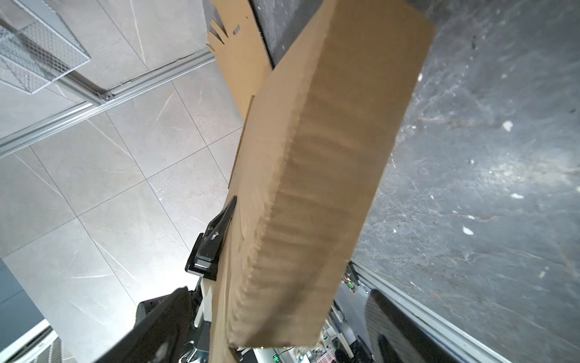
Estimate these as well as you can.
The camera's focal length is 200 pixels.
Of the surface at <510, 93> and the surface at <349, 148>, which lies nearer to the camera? Closer: the surface at <349, 148>
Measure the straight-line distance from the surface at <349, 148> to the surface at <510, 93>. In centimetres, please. 11.0 centimetres or so.
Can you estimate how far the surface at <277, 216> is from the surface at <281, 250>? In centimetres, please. Looks like 1.5 centimetres.
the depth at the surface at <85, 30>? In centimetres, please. Looks like 49.1 centimetres.
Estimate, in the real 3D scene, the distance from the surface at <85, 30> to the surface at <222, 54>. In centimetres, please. It's about 32.2 centimetres.
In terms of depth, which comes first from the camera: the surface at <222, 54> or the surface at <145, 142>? The surface at <222, 54> sits closer.
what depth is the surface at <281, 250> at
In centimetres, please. 9.3 centimetres.
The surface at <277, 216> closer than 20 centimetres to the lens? yes
